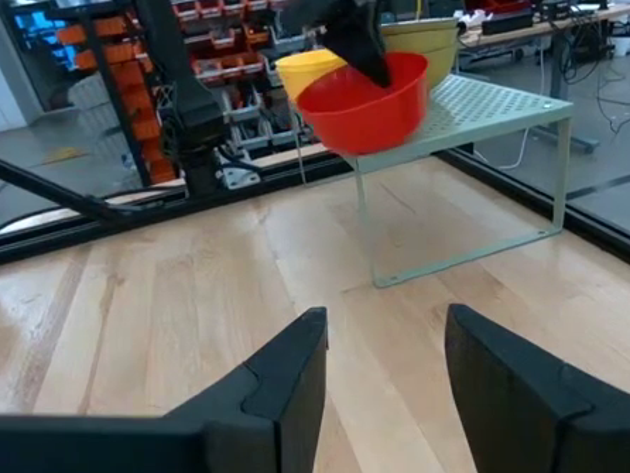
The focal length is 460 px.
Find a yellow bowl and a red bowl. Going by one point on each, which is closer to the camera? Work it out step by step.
Yellow bowl: pixel (302, 67), depth ≈ 55.1 cm
Red bowl: pixel (362, 116), depth ≈ 37.5 cm
Depths: 37.5 < 55.1
Closer to the camera: red bowl
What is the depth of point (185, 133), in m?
0.631
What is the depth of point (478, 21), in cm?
247.1
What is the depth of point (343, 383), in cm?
35.0
